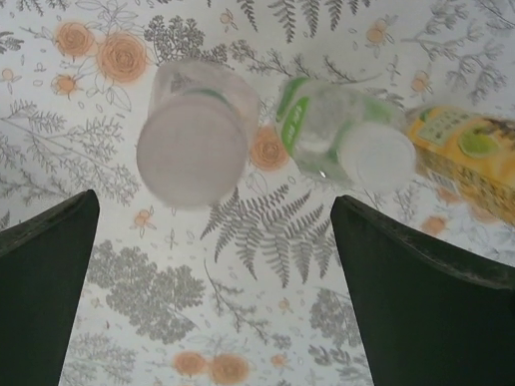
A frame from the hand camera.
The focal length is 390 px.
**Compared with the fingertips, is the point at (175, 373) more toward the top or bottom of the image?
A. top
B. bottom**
B

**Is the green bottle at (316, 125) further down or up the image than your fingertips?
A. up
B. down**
A

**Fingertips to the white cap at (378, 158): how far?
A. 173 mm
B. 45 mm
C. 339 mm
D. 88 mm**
D

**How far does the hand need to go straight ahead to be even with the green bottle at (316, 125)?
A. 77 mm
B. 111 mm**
A

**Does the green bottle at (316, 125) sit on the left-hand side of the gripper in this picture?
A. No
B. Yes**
A

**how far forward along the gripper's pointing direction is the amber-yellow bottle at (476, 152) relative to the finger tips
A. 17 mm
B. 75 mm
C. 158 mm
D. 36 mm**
B

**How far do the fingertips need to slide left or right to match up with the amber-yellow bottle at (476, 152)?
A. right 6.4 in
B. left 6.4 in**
A

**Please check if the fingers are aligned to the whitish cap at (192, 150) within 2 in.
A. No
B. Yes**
B

